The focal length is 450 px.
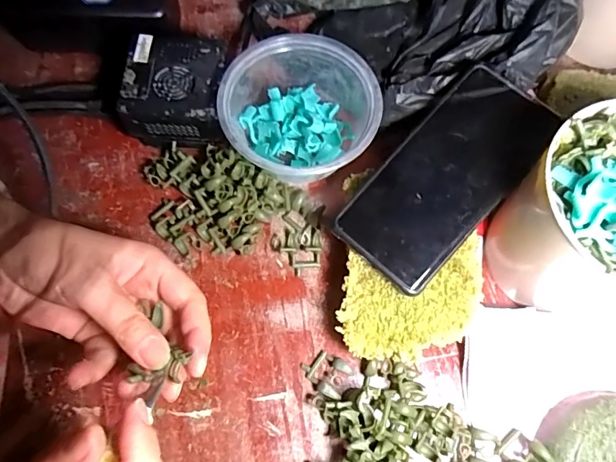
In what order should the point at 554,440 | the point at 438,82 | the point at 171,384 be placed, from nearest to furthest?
the point at 171,384
the point at 554,440
the point at 438,82

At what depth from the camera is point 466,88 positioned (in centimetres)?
32.1

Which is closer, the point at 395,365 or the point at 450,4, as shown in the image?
the point at 395,365

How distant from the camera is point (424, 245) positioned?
0.977 feet

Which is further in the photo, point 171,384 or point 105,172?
point 105,172

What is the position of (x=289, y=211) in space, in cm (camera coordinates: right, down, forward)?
(-1.5, -1.6, 35.5)

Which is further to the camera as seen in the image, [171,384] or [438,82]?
[438,82]

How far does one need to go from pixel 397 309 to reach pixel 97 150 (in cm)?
27.1

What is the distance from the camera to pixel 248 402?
31.3 cm

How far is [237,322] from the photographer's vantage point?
0.330 m

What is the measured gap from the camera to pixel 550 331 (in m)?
0.320

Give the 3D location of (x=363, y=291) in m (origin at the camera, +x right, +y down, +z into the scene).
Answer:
(0.037, 0.041, 0.304)

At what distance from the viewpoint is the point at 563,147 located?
0.261m

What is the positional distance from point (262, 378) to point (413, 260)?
0.135 meters

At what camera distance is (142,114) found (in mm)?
331

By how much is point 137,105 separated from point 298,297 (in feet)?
0.608

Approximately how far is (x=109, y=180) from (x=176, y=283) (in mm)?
137

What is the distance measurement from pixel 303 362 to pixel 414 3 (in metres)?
0.311

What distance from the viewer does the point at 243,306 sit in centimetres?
33.4

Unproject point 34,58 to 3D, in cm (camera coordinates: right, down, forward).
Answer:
(-24.4, -15.3, 39.9)

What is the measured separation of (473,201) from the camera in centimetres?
29.9

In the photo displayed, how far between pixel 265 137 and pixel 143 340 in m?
0.179

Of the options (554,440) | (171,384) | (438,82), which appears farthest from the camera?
(438,82)
